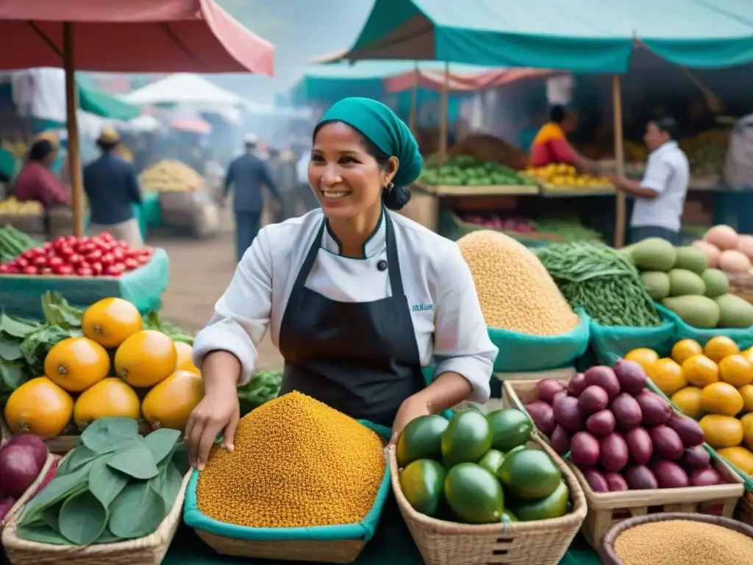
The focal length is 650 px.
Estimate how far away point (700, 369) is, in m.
2.201
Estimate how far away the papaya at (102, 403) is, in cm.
182.9
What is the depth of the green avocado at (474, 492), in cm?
121.5
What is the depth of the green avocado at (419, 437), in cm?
138.5
